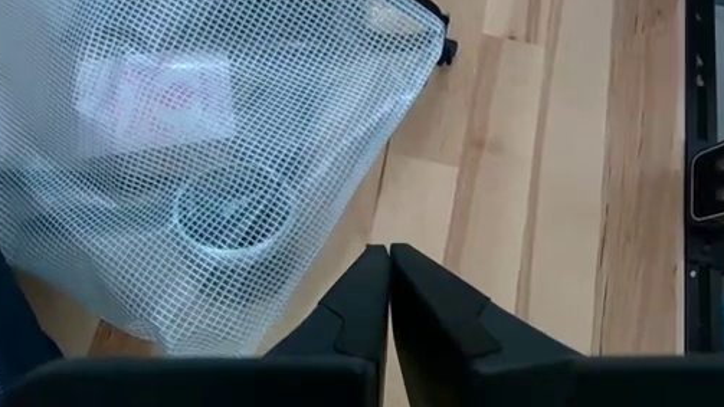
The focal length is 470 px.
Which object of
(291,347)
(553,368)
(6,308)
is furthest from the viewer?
(6,308)

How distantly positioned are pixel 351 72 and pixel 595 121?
0.165m

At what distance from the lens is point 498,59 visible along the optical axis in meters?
0.314

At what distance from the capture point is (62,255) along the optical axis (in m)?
0.229

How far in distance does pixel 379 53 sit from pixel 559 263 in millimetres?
160

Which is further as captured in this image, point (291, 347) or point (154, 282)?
point (154, 282)

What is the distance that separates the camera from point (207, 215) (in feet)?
0.719

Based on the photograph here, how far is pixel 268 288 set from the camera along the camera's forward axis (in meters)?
0.221

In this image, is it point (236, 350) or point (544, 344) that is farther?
point (236, 350)

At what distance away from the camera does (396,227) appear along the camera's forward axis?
27.7 cm

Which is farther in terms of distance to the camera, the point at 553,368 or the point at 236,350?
the point at 236,350

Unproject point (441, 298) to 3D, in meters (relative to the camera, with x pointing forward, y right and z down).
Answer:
(0.076, 0.013, 0.015)

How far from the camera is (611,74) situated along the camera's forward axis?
314 mm

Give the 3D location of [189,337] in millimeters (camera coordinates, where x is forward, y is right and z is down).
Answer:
(209, -78, 60)

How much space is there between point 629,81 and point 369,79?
0.185 m

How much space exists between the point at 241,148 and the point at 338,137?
5.1cm

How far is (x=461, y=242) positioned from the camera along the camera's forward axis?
27.6 cm

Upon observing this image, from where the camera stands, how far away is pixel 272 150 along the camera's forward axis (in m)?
0.236

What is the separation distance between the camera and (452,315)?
0.070 meters

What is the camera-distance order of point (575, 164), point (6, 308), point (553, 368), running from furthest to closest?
point (575, 164) > point (6, 308) > point (553, 368)

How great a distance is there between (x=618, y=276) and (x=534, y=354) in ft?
0.821

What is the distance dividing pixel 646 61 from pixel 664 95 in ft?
0.090

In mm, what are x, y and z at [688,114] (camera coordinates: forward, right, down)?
(308, 215, -59)
